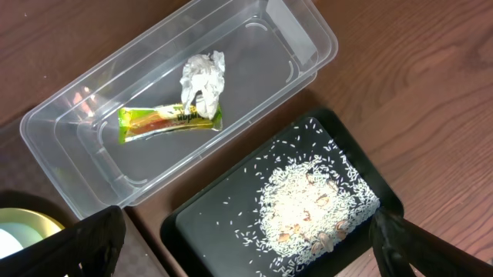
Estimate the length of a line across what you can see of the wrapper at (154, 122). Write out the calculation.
True span ≈ 13.2 cm
Endpoints: (119, 125), (221, 117)
Apparent span = √((221 - 119)² + (125 - 117)²) = 102 px
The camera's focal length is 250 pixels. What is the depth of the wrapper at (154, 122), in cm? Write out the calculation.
Depth = focal length · true span / apparent span = 250 · 13.2 / 102 = 32.4 cm
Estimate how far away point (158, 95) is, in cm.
34.8
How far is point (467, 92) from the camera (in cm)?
36.4
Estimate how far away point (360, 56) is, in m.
0.362
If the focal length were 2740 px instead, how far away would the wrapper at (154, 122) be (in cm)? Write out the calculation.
Depth = focal length · true span / apparent span = 2740 · 13.2 / 102 = 354.6 cm
